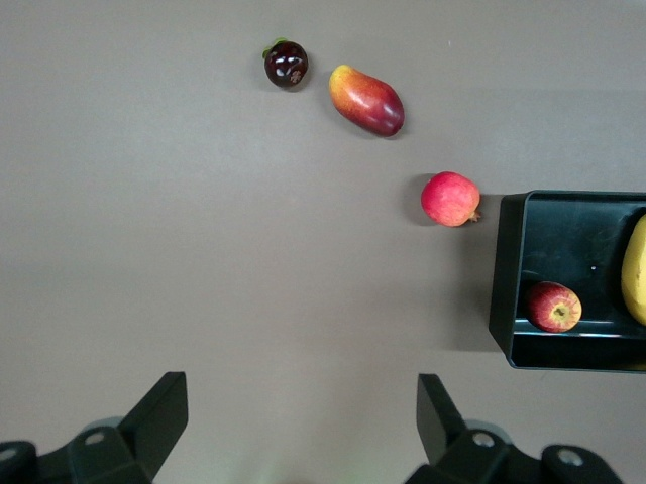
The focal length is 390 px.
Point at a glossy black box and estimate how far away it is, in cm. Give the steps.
Pixel: (566, 237)
Opposite edges: (493, 279), (620, 282)
Size in pixels = sqrt((620 - 493)^2 + (282 - 279)^2) = 127 px
True size: about 20.6 cm
Depth = focal length * true size / size in pixels = 390 * 20.6 / 127 = 63.3 cm
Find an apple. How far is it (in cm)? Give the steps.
Pixel: (555, 308)
Opposite edges: (527, 307), (581, 307)
Size in pixels = 581 - 527 = 54 px
True size: about 7.5 cm
Depth = focal length * true size / size in pixels = 390 * 7.5 / 54 = 54.2 cm
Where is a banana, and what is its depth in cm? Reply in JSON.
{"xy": [631, 277], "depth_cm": 57.3}
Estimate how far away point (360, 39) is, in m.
0.56
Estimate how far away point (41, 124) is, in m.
0.60
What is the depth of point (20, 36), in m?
0.58
